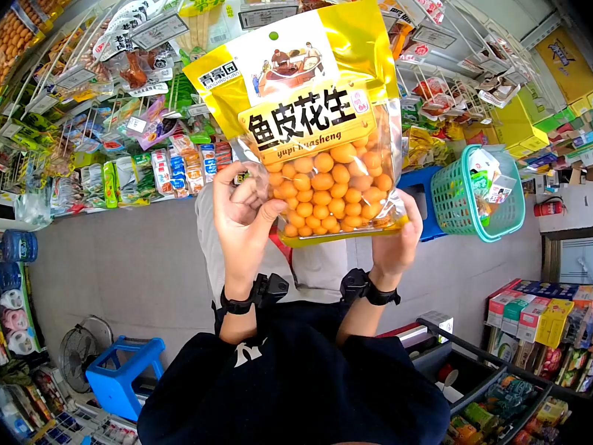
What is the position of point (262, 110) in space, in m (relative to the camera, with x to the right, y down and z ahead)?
(-0.027, -0.090, 0.167)

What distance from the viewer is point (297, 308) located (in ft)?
1.573

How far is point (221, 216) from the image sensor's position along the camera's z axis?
0.225 m

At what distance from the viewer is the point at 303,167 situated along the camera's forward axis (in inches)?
7.79

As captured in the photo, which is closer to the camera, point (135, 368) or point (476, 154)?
point (476, 154)

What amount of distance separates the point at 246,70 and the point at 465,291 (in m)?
1.691

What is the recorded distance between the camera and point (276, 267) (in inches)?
23.28

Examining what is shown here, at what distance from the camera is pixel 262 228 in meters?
0.234

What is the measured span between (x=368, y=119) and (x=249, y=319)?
1.124 ft

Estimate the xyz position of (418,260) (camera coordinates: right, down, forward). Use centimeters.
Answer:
(72.0, 22.3, 120.2)

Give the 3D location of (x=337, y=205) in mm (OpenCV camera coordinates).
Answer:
(39, -16, 219)

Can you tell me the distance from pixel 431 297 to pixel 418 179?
84.3 centimetres

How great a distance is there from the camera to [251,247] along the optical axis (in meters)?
0.233

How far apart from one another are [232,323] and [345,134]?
1.105 feet

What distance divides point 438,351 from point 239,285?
1.128 meters

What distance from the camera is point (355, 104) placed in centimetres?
15.7

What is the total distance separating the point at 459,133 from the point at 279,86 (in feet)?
3.570

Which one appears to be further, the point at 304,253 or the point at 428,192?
the point at 428,192

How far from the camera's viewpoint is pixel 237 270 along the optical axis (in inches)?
9.81

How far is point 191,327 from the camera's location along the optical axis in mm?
1066
